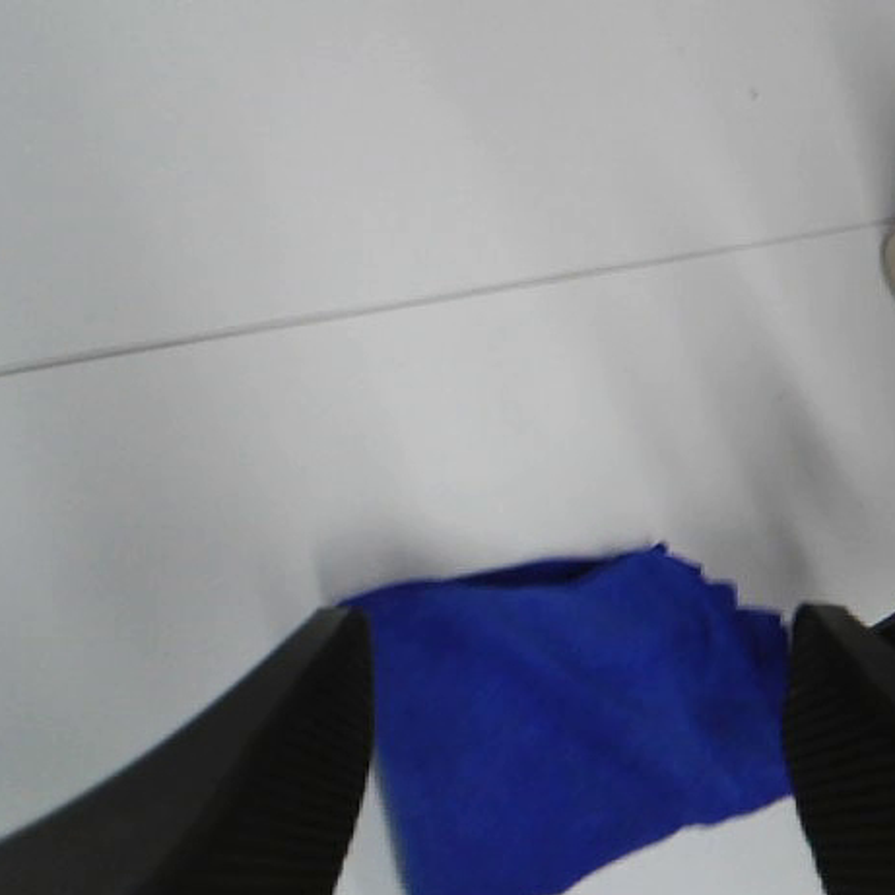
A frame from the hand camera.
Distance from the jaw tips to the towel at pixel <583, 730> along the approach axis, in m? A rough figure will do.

Approx. 0.18 m

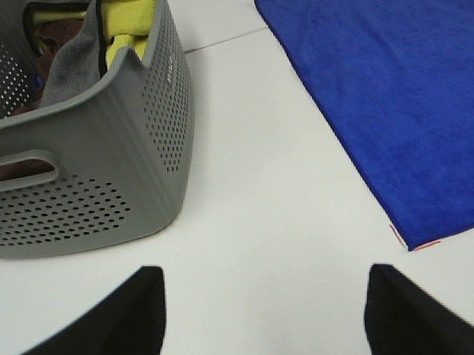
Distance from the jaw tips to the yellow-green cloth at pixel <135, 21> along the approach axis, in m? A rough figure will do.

Approx. 0.41 m

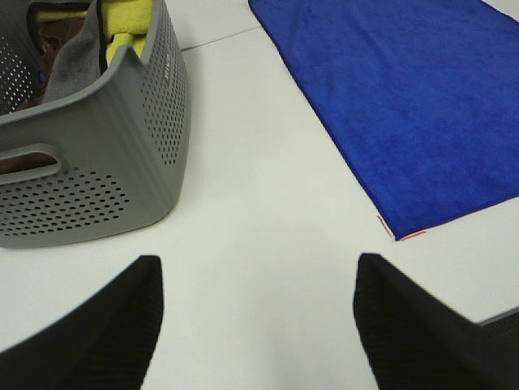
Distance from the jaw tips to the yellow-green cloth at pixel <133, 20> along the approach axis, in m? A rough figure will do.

Approx. 0.41 m

